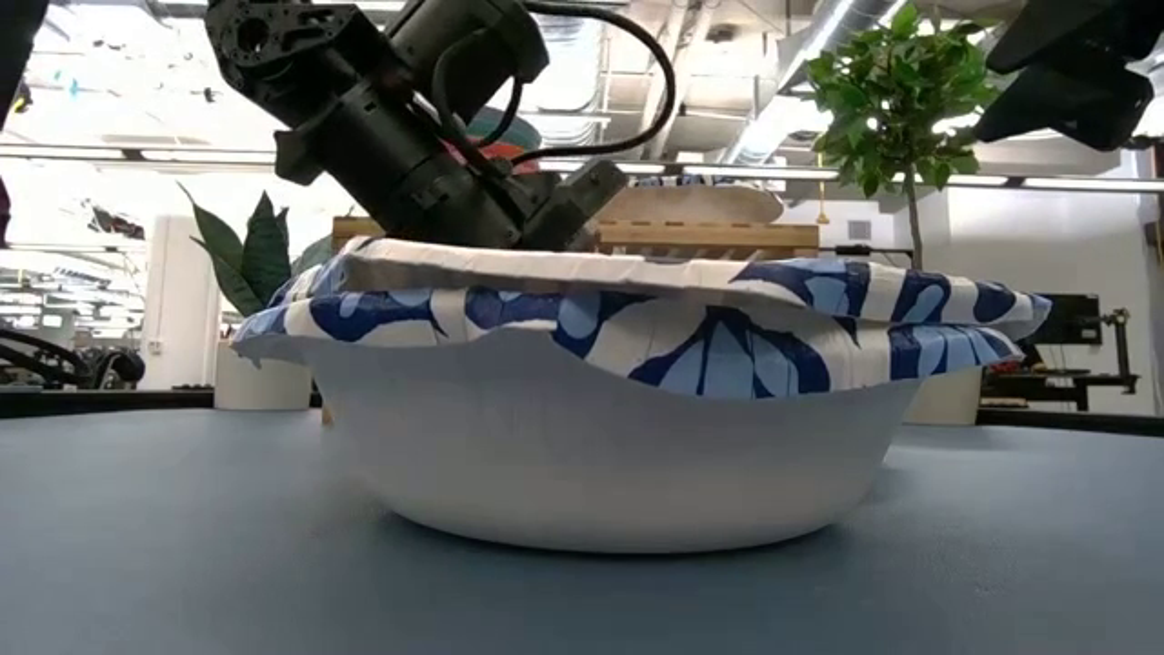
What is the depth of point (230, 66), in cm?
31.2
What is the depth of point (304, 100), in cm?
32.1
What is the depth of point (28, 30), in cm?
38.7
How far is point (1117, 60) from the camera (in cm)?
29.0
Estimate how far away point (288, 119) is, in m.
0.337
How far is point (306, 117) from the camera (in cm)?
33.4
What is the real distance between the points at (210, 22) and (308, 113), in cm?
6.4
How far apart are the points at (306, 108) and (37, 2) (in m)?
0.232
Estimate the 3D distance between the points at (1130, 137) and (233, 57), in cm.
48.1
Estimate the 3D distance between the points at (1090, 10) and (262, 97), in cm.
37.8
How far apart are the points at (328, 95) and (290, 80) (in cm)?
2.2
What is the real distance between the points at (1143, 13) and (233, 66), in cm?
44.5
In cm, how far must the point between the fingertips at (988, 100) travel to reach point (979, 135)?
2.2
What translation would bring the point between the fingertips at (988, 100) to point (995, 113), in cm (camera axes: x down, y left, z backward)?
-0.1, -1.6, -1.9
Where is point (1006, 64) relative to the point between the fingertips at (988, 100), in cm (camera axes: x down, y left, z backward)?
-0.7, 0.8, 2.3
